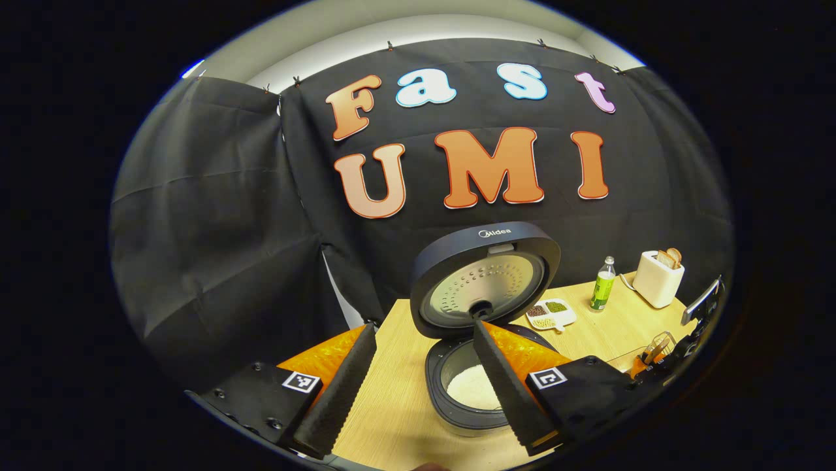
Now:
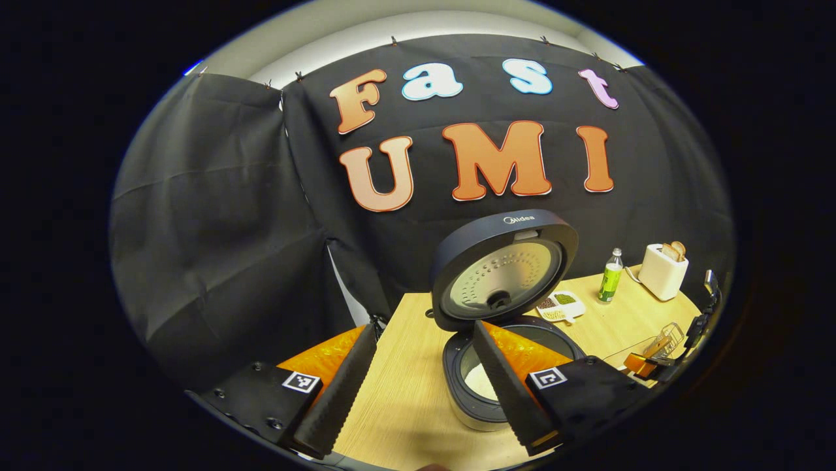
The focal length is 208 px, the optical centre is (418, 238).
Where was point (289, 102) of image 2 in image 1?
[287, 107]
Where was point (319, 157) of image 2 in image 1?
[315, 163]
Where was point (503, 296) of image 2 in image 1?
[485, 305]
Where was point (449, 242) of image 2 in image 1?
[426, 253]
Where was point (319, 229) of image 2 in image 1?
[314, 235]
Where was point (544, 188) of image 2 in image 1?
[536, 196]
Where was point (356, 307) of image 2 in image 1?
[350, 311]
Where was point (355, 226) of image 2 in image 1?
[349, 232]
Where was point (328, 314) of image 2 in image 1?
[322, 318]
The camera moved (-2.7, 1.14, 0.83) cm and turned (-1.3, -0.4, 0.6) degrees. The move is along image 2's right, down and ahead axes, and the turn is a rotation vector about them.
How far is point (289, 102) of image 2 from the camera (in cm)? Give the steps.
Same point in image 1: (287, 107)
Lens distortion: too large to triangulate
Estimated depth ≈ 72.6 cm
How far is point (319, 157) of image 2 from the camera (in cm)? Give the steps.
Same point in image 1: (315, 163)
Lens distortion: too large to triangulate
Estimated depth ≈ 83.6 cm
